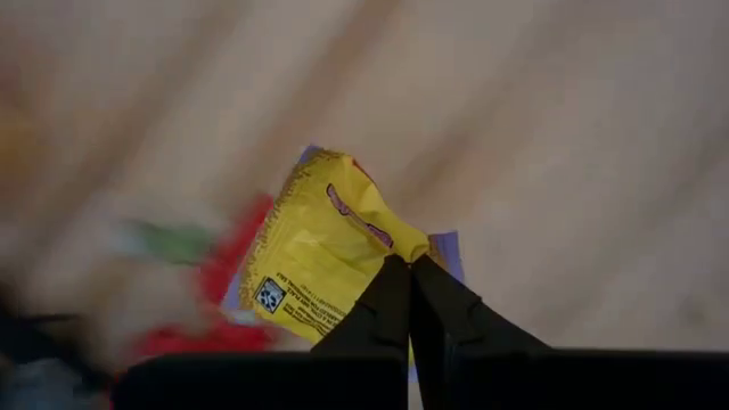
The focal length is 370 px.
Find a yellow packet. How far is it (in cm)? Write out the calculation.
Location: (330, 234)
Edges: (254, 309), (377, 191)
Size in pixels = √((377 − 254)² + (309 − 191)²) = 170 px
Physical size ≈ 5.3 cm
Distance from the camera = focal length × physical size ÷ size in pixels = 370 × 5.3 ÷ 170 = 11.5 cm
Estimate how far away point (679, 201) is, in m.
0.22
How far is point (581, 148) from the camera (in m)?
0.22
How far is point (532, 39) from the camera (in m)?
0.21
